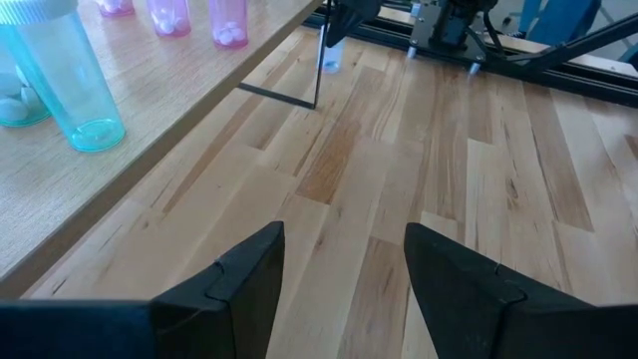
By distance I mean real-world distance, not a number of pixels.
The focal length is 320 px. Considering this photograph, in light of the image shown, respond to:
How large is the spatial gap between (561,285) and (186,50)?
355 mm

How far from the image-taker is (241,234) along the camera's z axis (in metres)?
0.28

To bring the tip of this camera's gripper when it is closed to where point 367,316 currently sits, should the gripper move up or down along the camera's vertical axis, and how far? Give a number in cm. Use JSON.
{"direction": "down", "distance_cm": 8.5}

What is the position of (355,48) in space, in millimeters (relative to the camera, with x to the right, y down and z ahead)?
(57, -224, 539)

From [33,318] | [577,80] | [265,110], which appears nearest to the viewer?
[33,318]

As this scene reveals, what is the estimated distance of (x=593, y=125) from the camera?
1.507 feet

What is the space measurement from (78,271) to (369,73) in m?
0.43

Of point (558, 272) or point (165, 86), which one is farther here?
point (558, 272)

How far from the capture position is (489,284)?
0.215 feet

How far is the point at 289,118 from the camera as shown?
39.9cm

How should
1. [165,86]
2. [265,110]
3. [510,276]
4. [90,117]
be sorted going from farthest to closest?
1. [265,110]
2. [165,86]
3. [90,117]
4. [510,276]

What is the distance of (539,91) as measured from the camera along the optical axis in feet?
1.67

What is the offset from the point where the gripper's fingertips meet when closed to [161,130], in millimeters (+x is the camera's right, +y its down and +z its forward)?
(-86, -44, 44)

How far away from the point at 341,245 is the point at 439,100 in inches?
11.30

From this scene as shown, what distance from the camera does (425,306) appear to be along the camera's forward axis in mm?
91

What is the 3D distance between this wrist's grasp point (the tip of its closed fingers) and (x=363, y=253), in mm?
183

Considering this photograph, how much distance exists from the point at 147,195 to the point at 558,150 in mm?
485

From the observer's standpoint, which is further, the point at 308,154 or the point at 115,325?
the point at 308,154

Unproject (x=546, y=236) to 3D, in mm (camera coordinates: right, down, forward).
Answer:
(224, 54, 317)

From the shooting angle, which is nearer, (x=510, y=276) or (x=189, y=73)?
(x=510, y=276)

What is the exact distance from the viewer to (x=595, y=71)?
20.82 inches

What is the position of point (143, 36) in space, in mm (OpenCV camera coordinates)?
(-116, -95, 209)

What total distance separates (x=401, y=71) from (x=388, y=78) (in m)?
0.03

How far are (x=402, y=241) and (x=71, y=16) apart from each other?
0.27 meters

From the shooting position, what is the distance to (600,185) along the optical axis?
375mm

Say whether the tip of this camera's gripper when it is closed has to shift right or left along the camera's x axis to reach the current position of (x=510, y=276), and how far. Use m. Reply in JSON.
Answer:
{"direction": "right", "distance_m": 0.031}

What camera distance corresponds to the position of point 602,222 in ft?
1.10
